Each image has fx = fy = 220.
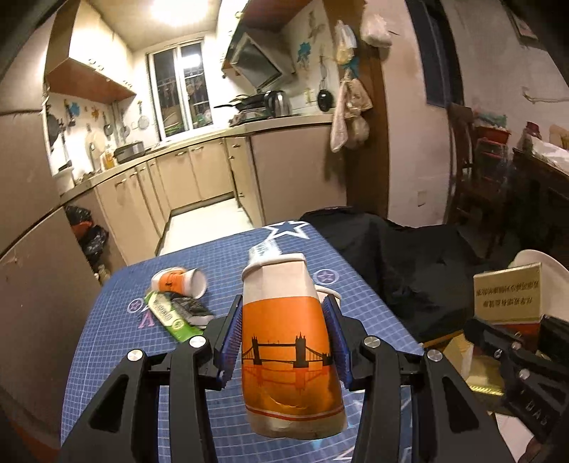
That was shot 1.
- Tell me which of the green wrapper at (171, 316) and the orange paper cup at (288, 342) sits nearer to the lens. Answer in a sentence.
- The orange paper cup sits closer.
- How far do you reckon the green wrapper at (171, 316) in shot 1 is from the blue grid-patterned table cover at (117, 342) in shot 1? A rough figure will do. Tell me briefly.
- About 0.13 m apart.
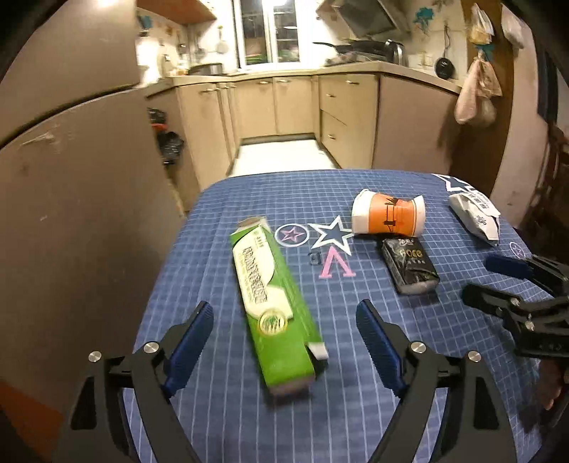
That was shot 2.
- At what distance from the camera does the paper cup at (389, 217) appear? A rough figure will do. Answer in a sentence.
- It's roughly 0.21 m from the lens.
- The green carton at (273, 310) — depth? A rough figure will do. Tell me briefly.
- Looks like 0.17 m.
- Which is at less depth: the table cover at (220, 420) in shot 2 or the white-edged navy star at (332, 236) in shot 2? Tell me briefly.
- The table cover, I think.
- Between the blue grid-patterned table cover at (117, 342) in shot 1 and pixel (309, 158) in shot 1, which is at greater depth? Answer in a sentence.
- Pixel (309, 158) in shot 1 is the farther one.
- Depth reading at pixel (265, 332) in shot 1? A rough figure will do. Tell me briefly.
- Somewhere near 0.09 m.
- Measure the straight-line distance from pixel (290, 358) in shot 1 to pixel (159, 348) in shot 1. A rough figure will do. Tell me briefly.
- Approximately 0.30 m.
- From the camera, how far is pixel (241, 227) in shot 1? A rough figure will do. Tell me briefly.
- Close to 1.79 m.
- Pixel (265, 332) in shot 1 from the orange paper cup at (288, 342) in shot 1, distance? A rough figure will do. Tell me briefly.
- Roughly 0.01 m in a straight line.
